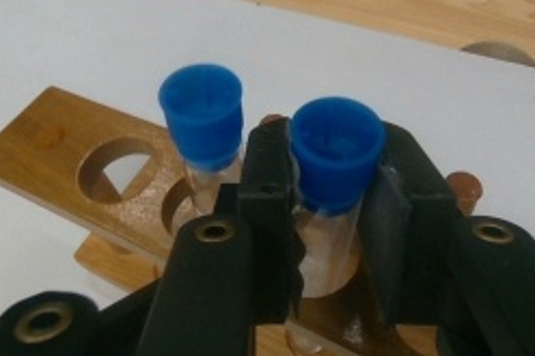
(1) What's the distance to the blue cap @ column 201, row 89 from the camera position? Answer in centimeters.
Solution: Roughly 8.9cm.
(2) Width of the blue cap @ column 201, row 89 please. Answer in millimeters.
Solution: Roughly 14mm.
